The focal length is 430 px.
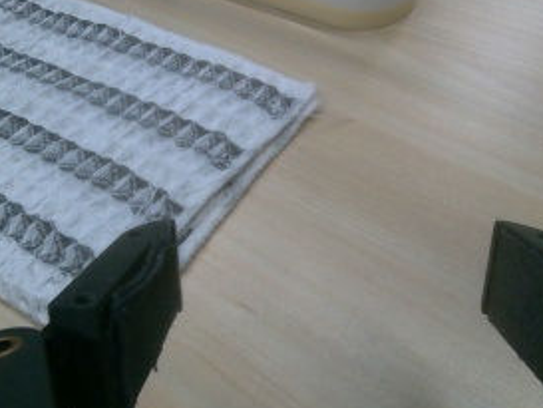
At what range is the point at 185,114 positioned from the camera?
0.196 m

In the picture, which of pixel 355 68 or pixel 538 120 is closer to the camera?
pixel 538 120

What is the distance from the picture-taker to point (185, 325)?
142 millimetres

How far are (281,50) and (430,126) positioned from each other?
0.279ft

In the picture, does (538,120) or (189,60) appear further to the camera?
(189,60)

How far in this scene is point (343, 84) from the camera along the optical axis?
0.659ft

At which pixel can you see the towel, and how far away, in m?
[60,146], 0.191 m

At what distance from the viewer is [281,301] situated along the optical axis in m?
0.143

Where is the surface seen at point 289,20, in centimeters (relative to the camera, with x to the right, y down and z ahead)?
(1.0, -9.8, 23.3)

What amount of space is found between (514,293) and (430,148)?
100mm

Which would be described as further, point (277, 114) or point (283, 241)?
point (277, 114)

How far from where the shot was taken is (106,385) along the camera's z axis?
0.065 meters

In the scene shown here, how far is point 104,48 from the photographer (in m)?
0.230

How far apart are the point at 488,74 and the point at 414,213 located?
0.289ft

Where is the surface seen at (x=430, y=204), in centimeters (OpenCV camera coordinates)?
(6.0, 0.0, 16.0)

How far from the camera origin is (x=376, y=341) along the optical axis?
133 millimetres

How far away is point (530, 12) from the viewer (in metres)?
0.221

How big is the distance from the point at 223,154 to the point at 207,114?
26 mm
